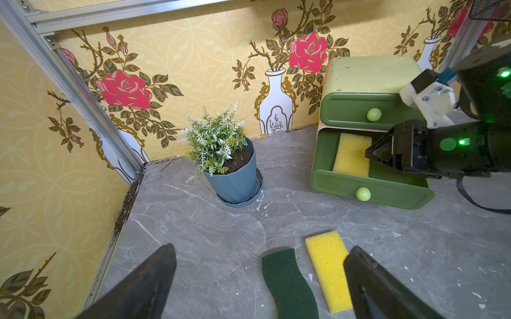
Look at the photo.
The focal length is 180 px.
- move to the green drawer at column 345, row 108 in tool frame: 16 cm to the right, 1 cm up and 27 cm forward
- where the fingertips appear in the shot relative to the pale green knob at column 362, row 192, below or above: below
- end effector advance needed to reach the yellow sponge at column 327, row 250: 17 cm
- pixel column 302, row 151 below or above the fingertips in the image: above
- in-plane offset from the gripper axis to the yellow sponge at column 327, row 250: 14 cm to the right and 22 cm down
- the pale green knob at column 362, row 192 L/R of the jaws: right
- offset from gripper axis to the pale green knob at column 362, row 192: 18 cm to the right and 11 cm down
